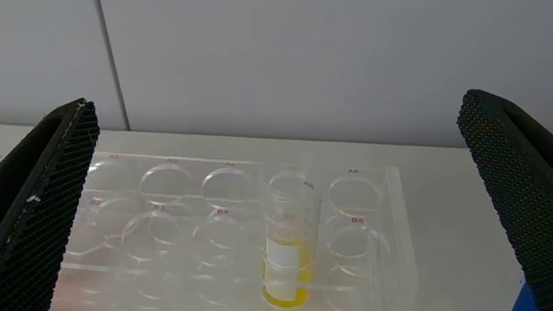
Operator: Depth estimate for the yellow tube seen at (289, 256), please.
Robot: 24.4 cm
Operator: Depth estimate for the spot at (539, 270), please.
Robot: 9.5 cm
Operator: Depth estimate for the spot at (423, 250), please.
Robot: 33.9 cm
Operator: Depth estimate for the spot at (268, 149), please.
Robot: 40.5 cm
Operator: Depth estimate for the spot at (361, 55), please.
Robot: 36.9 cm
